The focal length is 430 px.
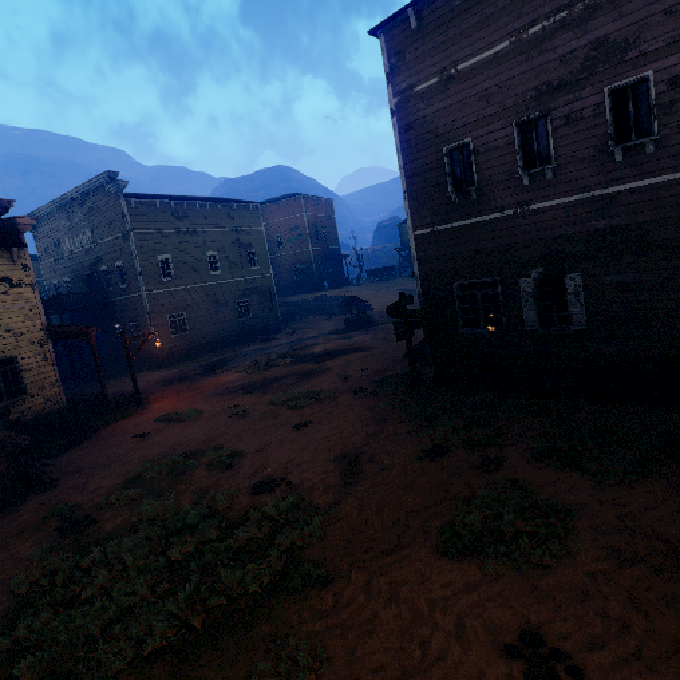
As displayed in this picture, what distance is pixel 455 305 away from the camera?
12.8 m

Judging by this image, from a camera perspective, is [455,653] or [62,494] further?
[62,494]

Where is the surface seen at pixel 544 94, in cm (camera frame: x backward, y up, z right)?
(-983, 583, 483)

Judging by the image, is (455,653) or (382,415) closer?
(455,653)

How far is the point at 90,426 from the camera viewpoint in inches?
667

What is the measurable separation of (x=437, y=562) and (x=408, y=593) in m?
0.64

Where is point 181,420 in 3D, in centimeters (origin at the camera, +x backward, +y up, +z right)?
(-1555, -286, -569)

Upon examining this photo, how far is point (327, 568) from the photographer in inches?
255

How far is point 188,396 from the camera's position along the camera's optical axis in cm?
1905

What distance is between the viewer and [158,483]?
10.6 metres

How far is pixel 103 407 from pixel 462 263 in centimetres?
1554

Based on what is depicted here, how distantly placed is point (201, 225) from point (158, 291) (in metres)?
6.25

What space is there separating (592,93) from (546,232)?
3113 millimetres

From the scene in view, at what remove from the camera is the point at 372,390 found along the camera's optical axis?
14.5 metres

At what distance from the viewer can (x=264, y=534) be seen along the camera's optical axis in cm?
766

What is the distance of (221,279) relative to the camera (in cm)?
3267

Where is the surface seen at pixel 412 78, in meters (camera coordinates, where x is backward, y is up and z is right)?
(-12.01, 7.60, 2.11)

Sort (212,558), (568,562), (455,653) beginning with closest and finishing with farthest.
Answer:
(455,653) < (568,562) < (212,558)

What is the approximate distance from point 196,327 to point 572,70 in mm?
26925

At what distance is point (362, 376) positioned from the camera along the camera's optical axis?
17.0 meters

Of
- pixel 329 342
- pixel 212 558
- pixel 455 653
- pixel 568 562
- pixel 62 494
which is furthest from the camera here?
pixel 329 342

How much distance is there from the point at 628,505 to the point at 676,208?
244 inches

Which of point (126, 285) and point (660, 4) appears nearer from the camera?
point (660, 4)
